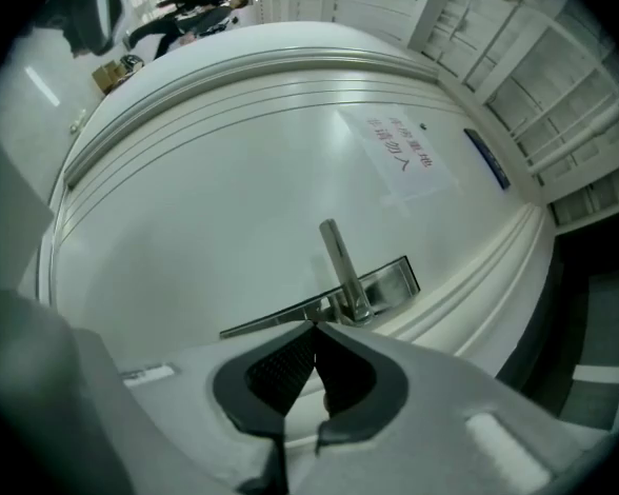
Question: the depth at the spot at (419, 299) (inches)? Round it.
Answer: Approx. 9 inches

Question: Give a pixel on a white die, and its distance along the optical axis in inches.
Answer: Not in the image

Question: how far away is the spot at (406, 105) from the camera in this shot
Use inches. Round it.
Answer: Approx. 14 inches

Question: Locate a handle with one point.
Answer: (341, 260)

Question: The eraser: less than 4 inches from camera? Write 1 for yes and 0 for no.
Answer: Eraser not found

